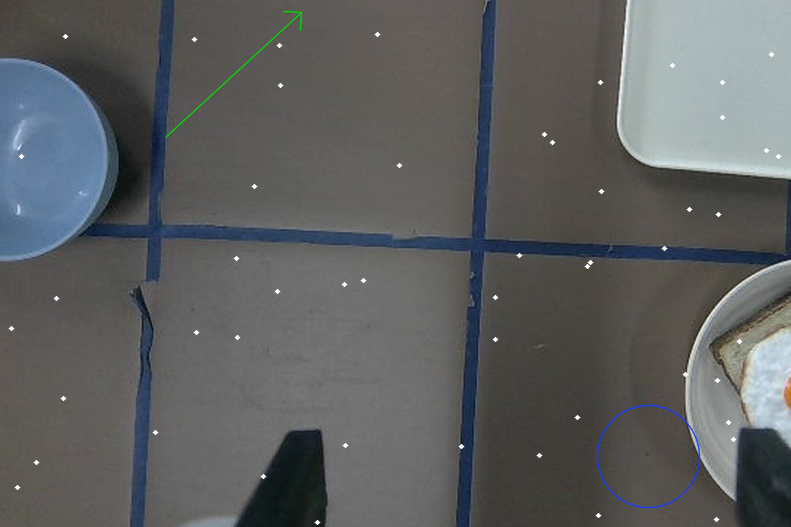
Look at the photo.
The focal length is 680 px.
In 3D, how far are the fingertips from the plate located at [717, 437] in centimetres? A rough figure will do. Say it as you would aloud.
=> Forty centimetres
